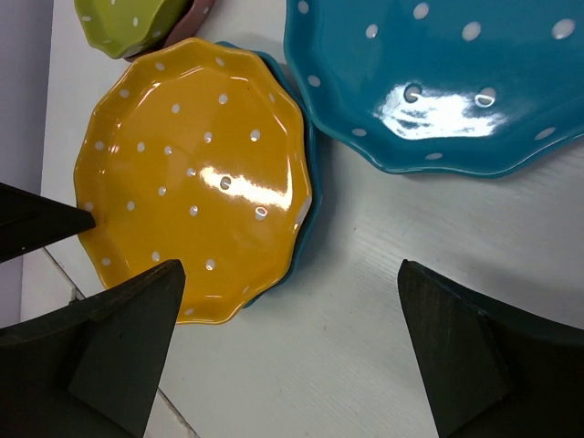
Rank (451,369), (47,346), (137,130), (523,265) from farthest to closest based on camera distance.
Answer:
(137,130), (523,265), (451,369), (47,346)

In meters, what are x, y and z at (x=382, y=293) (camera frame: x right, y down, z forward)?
(0.058, 0.047, 0.221)

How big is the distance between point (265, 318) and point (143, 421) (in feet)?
0.569

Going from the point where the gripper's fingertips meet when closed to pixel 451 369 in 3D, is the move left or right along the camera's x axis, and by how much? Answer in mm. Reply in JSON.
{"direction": "right", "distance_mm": 45}

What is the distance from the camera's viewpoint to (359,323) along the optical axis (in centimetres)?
23.3

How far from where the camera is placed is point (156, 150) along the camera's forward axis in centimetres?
27.0

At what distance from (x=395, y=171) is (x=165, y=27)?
0.216m

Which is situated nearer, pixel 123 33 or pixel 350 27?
pixel 350 27

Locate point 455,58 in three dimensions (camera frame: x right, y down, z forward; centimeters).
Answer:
(8.3, -7.9, 17.7)

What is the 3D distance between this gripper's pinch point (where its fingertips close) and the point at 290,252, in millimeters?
62

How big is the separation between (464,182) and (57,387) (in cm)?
18.8

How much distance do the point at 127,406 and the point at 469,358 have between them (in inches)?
3.66

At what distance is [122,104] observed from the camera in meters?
0.273

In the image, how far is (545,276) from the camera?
0.169 meters

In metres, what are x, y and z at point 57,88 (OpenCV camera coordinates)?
(-0.313, -0.175, 0.482)

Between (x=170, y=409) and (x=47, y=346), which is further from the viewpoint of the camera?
(x=170, y=409)

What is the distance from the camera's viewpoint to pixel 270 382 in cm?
28.6

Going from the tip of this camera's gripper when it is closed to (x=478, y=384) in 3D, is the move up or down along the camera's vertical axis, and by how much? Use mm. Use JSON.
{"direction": "down", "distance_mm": 18}

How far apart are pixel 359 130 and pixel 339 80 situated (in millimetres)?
34

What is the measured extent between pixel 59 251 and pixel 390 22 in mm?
538

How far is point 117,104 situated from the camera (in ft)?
0.893

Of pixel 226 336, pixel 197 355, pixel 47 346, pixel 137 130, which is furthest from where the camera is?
pixel 197 355

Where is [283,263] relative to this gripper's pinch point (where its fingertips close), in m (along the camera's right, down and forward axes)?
(-0.003, 0.006, 0.066)

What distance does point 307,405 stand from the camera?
0.264 meters

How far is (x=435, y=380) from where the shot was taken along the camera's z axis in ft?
0.359

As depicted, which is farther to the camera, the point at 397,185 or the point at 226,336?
the point at 226,336

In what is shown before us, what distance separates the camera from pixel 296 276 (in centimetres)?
26.1
